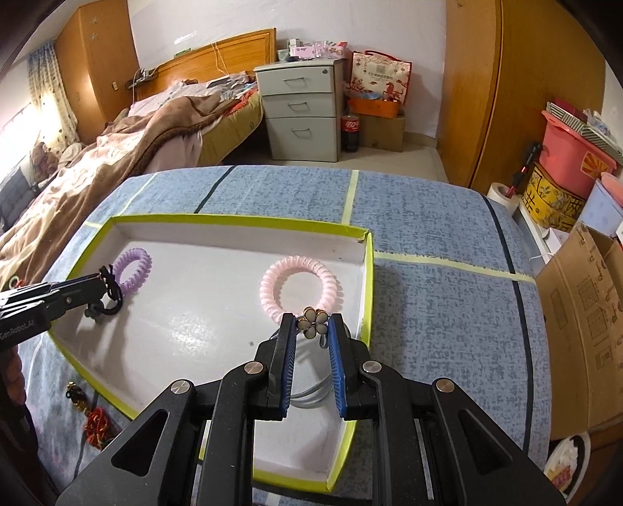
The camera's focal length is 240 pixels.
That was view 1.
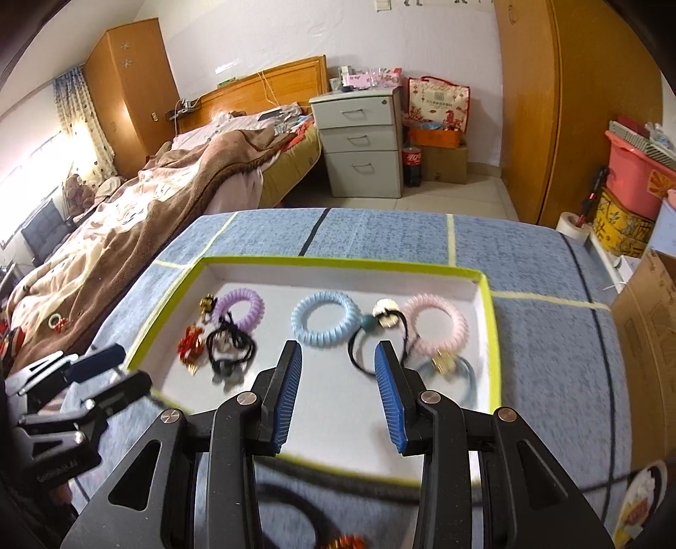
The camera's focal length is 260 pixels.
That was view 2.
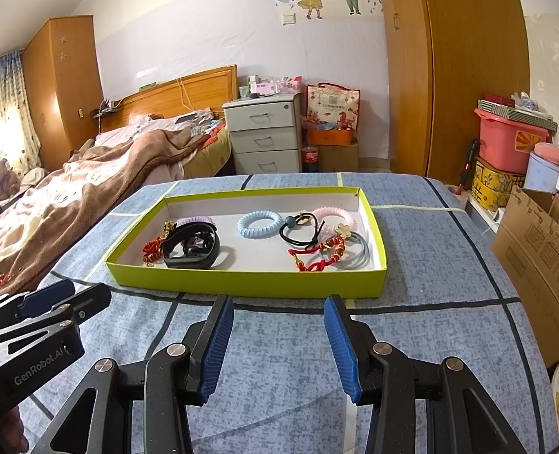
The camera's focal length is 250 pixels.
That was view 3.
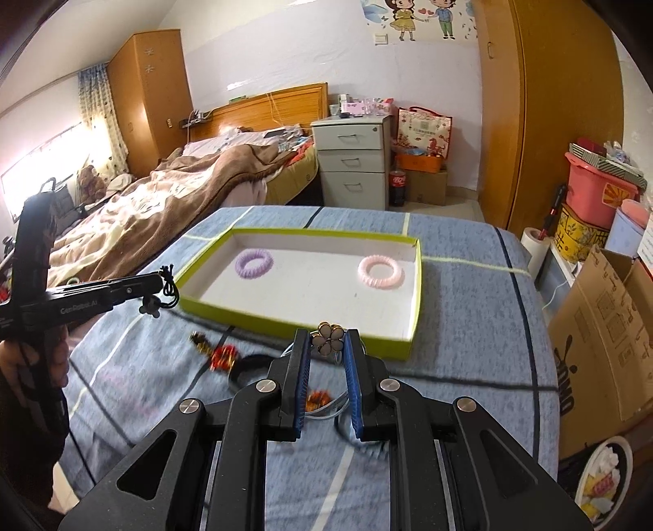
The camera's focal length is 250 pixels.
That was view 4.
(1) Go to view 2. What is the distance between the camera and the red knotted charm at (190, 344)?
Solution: The depth of the red knotted charm at (190, 344) is 19.9 cm.
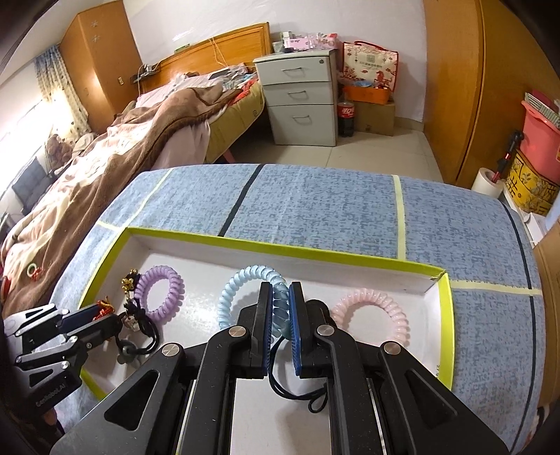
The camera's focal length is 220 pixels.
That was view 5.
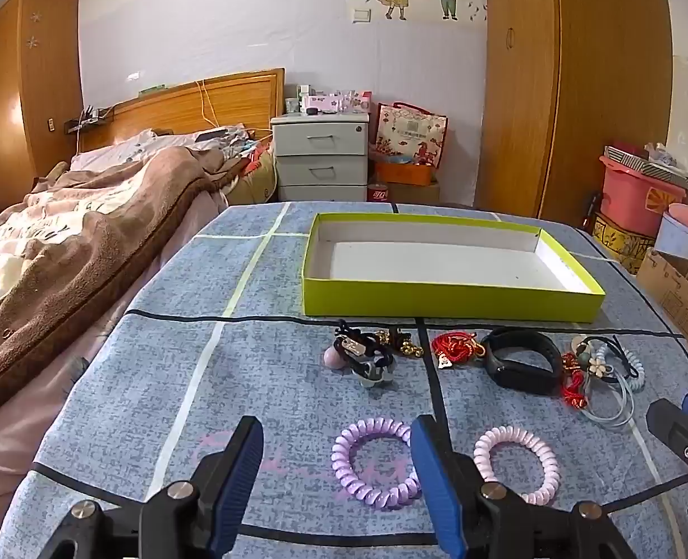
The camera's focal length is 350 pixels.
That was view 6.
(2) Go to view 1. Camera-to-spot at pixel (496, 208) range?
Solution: Looking through the camera, the spot at pixel (496, 208) is about 20.1 cm away.
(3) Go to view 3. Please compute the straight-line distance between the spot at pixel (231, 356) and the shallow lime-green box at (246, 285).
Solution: Straight-line distance, the spot at pixel (231, 356) to the shallow lime-green box at (246, 285): 6.1 cm.
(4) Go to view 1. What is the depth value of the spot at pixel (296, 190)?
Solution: The spot at pixel (296, 190) appears at a camera distance of 23.2 cm.
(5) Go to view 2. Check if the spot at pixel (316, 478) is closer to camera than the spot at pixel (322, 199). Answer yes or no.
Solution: yes
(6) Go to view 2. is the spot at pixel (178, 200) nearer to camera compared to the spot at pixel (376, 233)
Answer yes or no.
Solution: no
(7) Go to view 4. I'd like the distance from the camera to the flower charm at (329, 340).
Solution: The estimated depth of the flower charm at (329, 340) from the camera is 12.4 cm.
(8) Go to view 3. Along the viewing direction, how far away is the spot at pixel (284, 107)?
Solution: The distance from the camera to the spot at pixel (284, 107) is 122.0 cm.
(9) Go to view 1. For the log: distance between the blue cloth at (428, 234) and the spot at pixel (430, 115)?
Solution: The blue cloth at (428, 234) and the spot at pixel (430, 115) are 154.9 cm apart.
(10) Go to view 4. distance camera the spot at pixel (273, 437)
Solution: The z-distance from the camera to the spot at pixel (273, 437) is 6.2 cm.
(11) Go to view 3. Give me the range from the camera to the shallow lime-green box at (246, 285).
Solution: The shallow lime-green box at (246, 285) lies at roughly 20.3 cm from the camera.
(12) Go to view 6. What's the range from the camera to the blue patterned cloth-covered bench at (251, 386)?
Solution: The camera sees the blue patterned cloth-covered bench at (251, 386) at a depth of 20.8 cm.
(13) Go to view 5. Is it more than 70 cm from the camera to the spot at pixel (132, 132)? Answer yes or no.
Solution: yes
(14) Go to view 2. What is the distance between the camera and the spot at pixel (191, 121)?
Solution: The distance between the lens and the spot at pixel (191, 121) is 164.3 cm.
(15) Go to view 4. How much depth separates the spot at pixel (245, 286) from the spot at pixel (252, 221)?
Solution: The difference in camera distance, the spot at pixel (252, 221) minus the spot at pixel (245, 286), is 14.3 cm.
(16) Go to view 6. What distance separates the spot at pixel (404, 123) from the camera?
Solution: The distance from the camera to the spot at pixel (404, 123) is 156.9 cm.
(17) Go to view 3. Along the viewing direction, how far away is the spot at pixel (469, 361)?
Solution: From the lens, the spot at pixel (469, 361) is about 12.6 cm away.
